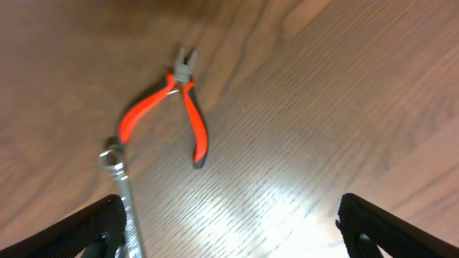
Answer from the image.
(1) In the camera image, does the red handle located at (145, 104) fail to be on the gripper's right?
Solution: yes
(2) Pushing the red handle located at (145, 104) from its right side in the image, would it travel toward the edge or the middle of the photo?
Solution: the edge
